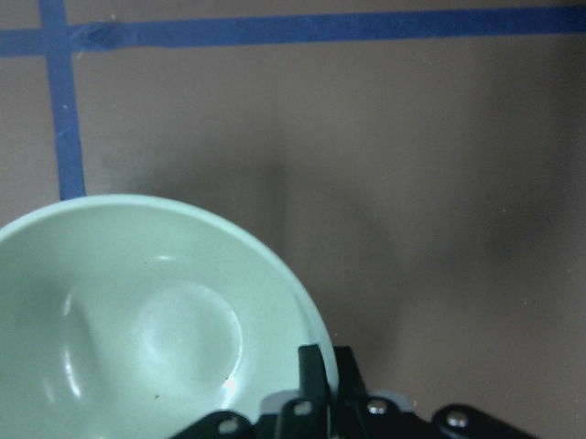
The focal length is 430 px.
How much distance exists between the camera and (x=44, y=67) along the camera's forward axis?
0.548 feet

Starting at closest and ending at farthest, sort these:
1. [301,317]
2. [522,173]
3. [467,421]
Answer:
[467,421]
[301,317]
[522,173]

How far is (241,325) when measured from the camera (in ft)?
0.58

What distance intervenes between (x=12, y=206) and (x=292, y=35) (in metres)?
0.14

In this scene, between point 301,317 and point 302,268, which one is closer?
point 301,317

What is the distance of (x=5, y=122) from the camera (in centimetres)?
17.1

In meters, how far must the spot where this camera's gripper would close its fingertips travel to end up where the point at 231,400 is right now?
0.05

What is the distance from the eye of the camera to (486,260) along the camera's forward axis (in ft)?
0.59

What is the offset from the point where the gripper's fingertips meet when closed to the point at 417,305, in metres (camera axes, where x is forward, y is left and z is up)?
(0.023, -0.041, 0.021)

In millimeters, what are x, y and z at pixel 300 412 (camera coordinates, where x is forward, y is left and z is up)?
(110, -2, -50)

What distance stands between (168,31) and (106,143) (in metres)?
0.05

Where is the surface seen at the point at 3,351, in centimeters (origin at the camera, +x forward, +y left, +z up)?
(15.4, 10.6, -4.8)

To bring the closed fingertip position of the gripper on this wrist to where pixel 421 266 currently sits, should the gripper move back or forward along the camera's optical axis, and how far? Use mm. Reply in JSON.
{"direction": "forward", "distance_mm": 20}

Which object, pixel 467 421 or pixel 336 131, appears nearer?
pixel 467 421

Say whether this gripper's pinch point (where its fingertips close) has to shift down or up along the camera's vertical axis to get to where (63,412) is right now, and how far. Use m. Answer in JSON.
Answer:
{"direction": "down", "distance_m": 0.020}

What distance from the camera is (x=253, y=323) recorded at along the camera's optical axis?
0.17 m

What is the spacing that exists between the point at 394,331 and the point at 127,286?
114 millimetres

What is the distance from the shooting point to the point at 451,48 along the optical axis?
0.17 metres

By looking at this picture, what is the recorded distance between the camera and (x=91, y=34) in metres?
0.17

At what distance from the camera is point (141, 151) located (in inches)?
6.80

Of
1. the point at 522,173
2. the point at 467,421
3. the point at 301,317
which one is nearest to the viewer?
the point at 467,421

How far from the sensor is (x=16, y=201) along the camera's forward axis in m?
0.18

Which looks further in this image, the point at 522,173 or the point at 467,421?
the point at 522,173

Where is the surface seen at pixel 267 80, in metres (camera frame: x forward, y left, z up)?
(0.168, 0.011, 0.055)

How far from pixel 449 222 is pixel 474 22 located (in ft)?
0.26

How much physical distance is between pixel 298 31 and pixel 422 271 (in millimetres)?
110

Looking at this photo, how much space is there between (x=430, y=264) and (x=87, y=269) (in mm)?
138
